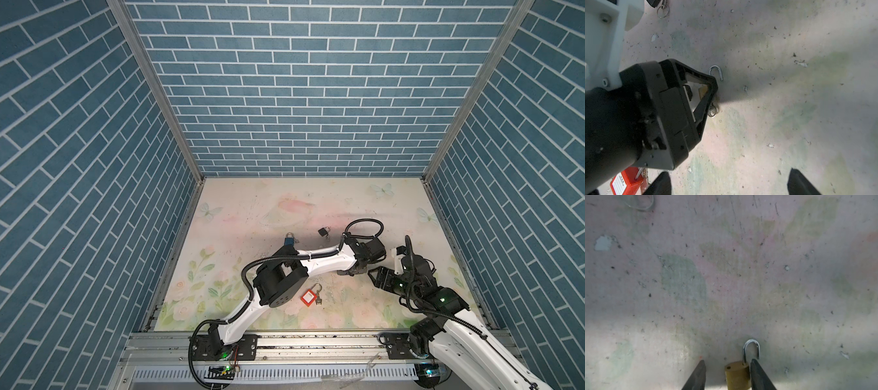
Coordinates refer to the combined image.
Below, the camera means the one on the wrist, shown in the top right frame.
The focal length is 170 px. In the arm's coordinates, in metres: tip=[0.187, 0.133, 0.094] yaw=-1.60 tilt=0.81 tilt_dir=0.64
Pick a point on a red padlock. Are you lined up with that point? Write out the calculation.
Red padlock: pixel (627, 188)
Where the gripper would land if lowered straight down: (773, 147)
Offset right in the image: about -0.206 m
Offset up in the image: about -0.070 m
Image right, in the arm's axes = (cos(yaw), sin(yaw)) = (cos(-1.60), sin(-1.60)) = (-0.029, -1.000)
Image up, in the arm's axes = (-sin(yaw), cos(yaw)) = (1.000, -0.029)
Move = offset right * image right + offset up * image up = -0.206 * (-0.029, -1.000) + (-0.070) * (1.000, -0.029) = (-0.064, 0.208) m
Target = tip + move = (0.187, 0.133) + (-0.064, 0.208) = (0.123, 0.341) m
Length of the move = sqrt((-0.064)^2 + 0.208^2) = 0.218 m
Lined up (within 0.02 m)? 0.218 >= 0.02, so no
